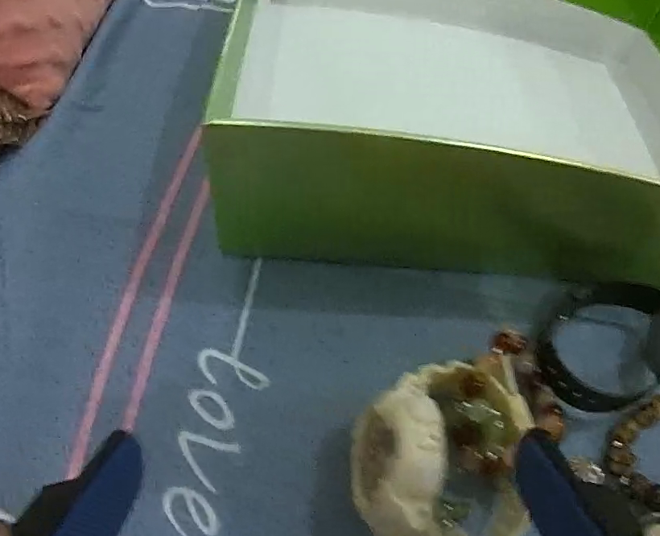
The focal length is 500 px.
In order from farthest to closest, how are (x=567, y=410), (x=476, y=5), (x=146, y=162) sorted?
1. (x=476, y=5)
2. (x=146, y=162)
3. (x=567, y=410)

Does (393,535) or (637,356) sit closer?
(393,535)

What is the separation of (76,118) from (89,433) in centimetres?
15.7

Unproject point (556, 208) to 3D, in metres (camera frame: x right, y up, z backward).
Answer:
(0.079, 0.022, -0.160)

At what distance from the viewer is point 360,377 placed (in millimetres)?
175

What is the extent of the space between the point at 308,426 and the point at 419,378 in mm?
44

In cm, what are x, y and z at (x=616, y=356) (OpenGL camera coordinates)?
(12.7, -3.7, -19.1)

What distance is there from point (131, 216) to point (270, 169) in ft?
0.269

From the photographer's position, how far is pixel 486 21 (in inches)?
11.59

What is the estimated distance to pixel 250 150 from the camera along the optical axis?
0.141 meters

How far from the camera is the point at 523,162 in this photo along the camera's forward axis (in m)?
0.141

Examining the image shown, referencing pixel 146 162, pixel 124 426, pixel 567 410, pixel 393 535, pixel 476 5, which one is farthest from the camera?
pixel 476 5

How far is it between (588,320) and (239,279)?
152mm

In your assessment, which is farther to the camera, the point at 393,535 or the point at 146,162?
the point at 146,162

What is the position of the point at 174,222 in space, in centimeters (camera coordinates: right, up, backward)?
(-6.4, 1.9, -19.8)

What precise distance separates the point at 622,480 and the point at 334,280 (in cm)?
14.4

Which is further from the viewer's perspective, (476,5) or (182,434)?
(476,5)

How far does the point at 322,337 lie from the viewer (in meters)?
0.181

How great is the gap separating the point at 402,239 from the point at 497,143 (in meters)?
0.103

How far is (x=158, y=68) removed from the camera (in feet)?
0.807

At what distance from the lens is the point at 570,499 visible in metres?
0.078

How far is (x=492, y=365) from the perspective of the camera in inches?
6.29

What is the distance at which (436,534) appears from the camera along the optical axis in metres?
0.120
